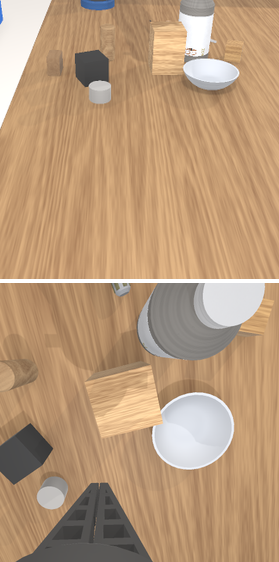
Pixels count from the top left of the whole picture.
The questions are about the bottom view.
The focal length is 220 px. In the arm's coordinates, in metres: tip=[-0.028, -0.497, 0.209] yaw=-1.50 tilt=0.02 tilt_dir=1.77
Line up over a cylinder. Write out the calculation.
Cylinder: at (9, 374)
Where the gripper would land: (108, 417)
Error right in the image ≈ -0.089 m
Error up in the image ≈ 0.062 m
Image right, in the arm's axes = (cos(yaw), sin(yaw)) = (cos(-1.50), sin(-1.50)) = (0.071, -0.997)
Image up, in the arm's axes = (-sin(yaw), cos(yaw)) = (0.997, 0.071)
Move = error right · image right + error up · image up = -0.089 · (0.071, -0.997) + 0.062 · (0.997, 0.071) = (0.055, 0.093) m
Target = tip + move = (-0.028, -0.497) + (0.055, 0.093) = (0.027, -0.404) m
Length of the move = √(0.055² + 0.093²) = 0.108 m
Lined up to begin with (within 0.02 m)? 0.108 ≥ 0.02, so no
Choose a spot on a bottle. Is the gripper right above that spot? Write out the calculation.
Bottle: at (184, 313)
Where the gripper would land: (108, 417)
Error right in the image ≈ 0.052 m
Error up in the image ≈ 0.105 m
Image right, in the arm's axes = (cos(yaw), sin(yaw)) = (cos(-1.50), sin(-1.50)) = (0.071, -0.997)
Image up, in the arm's axes = (-sin(yaw), cos(yaw)) = (0.997, 0.071)
Move = error right · image right + error up · image up = 0.052 · (0.071, -0.997) + 0.105 · (0.997, 0.071) = (0.108, -0.044) m
Target = tip + move = (-0.028, -0.497) + (0.108, -0.044) = (0.080, -0.541) m
Length of the move = √(0.108² + (-0.044)²) = 0.117 m
Lined up (within 0.02 m)? 0.117 ≥ 0.02, so no
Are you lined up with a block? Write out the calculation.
Block: at (124, 398)
Where the gripper would land: (108, 417)
Error right in the image ≈ 0.018 m
Error up in the image ≈ 0.042 m
Image right, in the arm's axes = (cos(yaw), sin(yaw)) = (cos(-1.50), sin(-1.50)) = (0.071, -0.997)
Image up, in the arm's axes = (-sin(yaw), cos(yaw)) = (0.997, 0.071)
Move = error right · image right + error up · image up = 0.018 · (0.071, -0.997) + 0.042 · (0.997, 0.071) = (0.043, -0.015) m
Target = tip + move = (-0.028, -0.497) + (0.043, -0.015) = (0.015, -0.512) m
Length of the move = √(0.043² + (-0.015)²) = 0.046 m
Lined up (within 0.02 m)? 0.046 ≥ 0.02, so no
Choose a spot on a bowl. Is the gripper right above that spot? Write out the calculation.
Bowl: at (194, 430)
Where the gripper would land: (108, 417)
Error right in the image ≈ 0.114 m
Error up in the image ≈ -0.019 m
Image right, in the arm's axes = (cos(yaw), sin(yaw)) = (cos(-1.50), sin(-1.50)) = (0.071, -0.997)
Image up, in the arm's axes = (-sin(yaw), cos(yaw)) = (0.997, 0.071)
Move = error right · image right + error up · image up = 0.114 · (0.071, -0.997) + (-0.019) · (0.997, 0.071) = (-0.011, -0.115) m
Target = tip + move = (-0.028, -0.497) + (-0.011, -0.115) = (-0.039, -0.612) m
Length of the move = √((-0.011)² + (-0.115)²) = 0.116 m
Lined up (within 0.02 m)? 0.116 ≥ 0.02, so no
